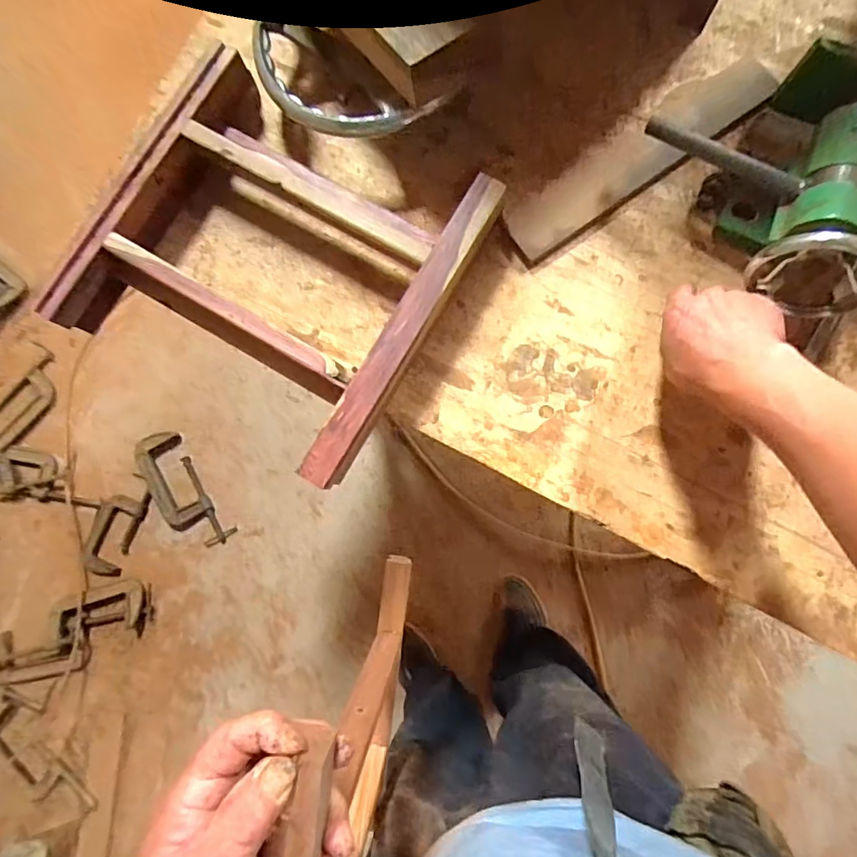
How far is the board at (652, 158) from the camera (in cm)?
53.5
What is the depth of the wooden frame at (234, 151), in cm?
51.5
